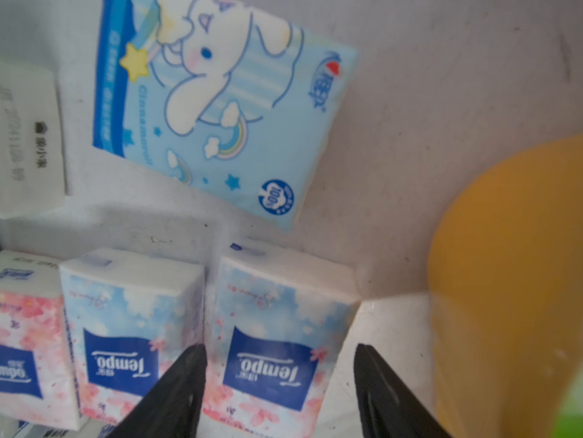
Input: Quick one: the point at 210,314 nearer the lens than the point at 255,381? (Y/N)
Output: N
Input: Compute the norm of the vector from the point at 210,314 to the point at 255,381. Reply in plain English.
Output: ~0.041 meters
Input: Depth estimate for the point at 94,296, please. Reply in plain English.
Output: Approximately 0.091 meters.
